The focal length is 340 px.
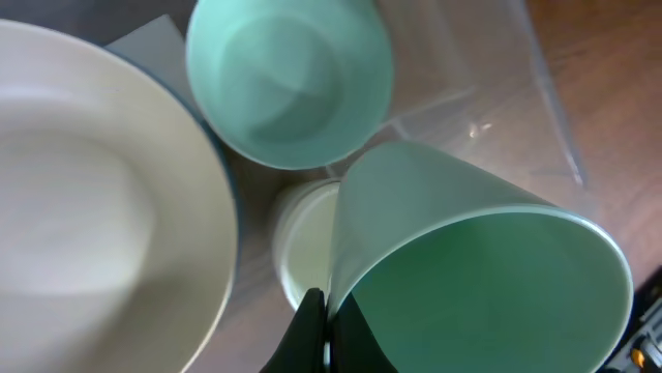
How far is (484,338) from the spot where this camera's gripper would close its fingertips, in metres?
0.070

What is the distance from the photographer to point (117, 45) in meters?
0.215

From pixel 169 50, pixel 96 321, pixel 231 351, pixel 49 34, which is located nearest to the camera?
pixel 49 34

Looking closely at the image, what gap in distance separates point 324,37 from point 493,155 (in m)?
0.207

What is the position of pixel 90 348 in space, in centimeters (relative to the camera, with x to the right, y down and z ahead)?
(-14.4, 9.6, 19.8)

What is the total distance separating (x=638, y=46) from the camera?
38.3 cm

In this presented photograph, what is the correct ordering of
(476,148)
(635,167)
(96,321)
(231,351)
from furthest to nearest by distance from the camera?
(635,167) → (476,148) → (231,351) → (96,321)

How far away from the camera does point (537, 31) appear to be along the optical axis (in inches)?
13.10

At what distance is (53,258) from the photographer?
19.5cm

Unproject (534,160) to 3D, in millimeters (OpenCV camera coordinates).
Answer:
(211, -28, 348)

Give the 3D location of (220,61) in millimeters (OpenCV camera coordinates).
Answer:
(-71, -79, 212)

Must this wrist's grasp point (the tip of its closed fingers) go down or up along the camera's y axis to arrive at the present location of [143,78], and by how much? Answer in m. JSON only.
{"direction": "up", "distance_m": 0.088}

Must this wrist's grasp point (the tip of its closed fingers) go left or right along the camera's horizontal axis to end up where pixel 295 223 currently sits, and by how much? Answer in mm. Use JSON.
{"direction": "left", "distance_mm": 20}

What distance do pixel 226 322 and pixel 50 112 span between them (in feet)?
0.592

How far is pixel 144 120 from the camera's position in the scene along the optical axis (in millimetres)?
187

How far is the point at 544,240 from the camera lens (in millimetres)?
119

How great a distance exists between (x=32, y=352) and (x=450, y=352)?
0.226 m

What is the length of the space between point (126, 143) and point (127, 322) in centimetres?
10.9

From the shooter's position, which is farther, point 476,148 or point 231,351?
point 476,148

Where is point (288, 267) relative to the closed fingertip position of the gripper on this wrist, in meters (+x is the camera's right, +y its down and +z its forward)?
(-0.024, 0.011, 0.091)

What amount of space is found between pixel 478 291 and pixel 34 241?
239 mm

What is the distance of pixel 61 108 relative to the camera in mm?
184

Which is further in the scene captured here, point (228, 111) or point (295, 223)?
point (228, 111)

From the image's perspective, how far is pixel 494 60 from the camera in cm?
31.9

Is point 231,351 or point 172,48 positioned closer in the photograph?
point 172,48

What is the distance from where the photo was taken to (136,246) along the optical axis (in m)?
0.210

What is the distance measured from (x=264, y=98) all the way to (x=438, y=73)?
0.164 m
